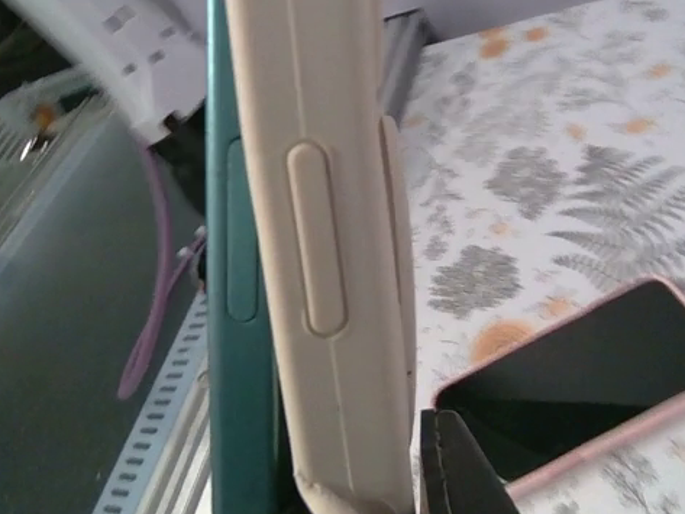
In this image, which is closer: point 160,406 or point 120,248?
point 160,406
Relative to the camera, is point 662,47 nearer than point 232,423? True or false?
false
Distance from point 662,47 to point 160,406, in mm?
468 mm
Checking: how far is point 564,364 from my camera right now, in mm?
329 mm
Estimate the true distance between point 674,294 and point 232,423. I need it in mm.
313 mm
